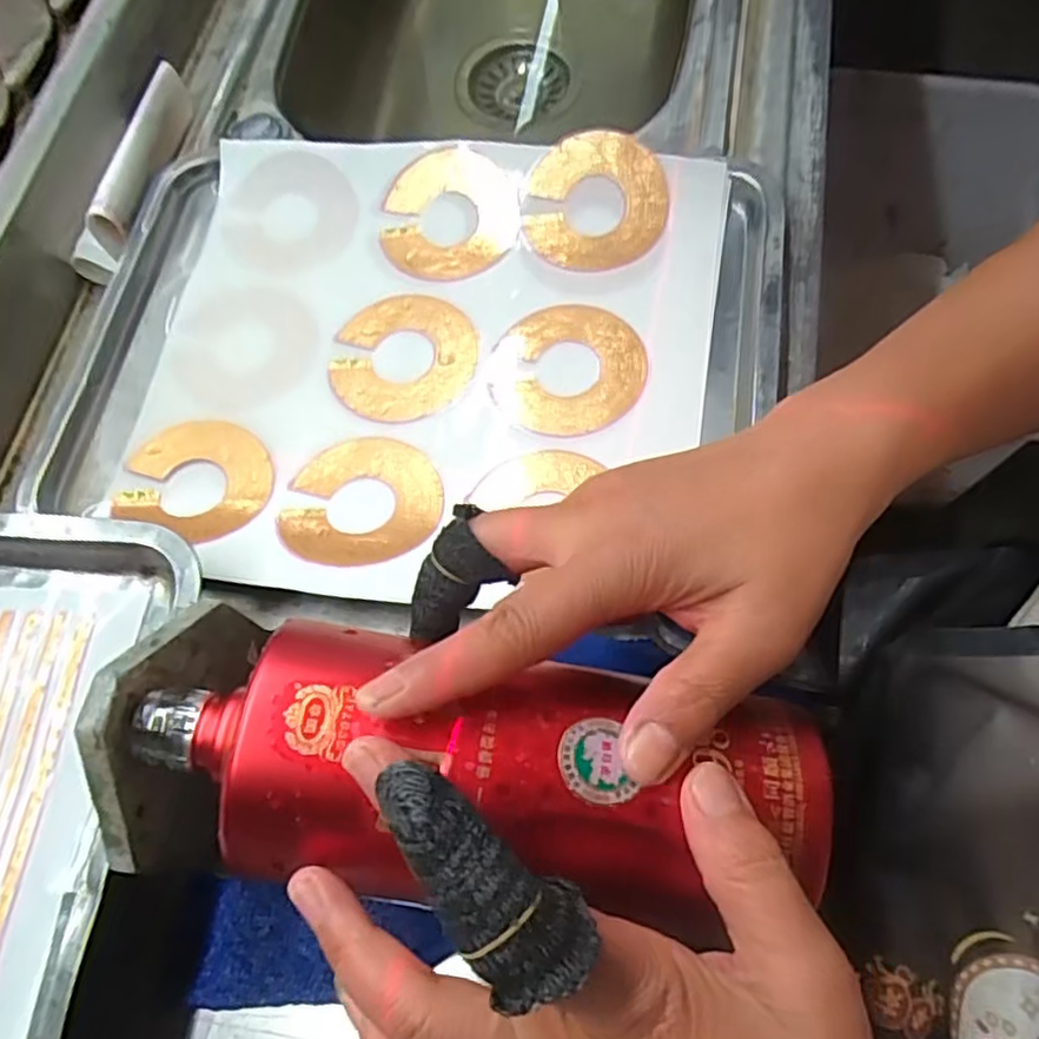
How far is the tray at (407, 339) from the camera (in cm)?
41.5
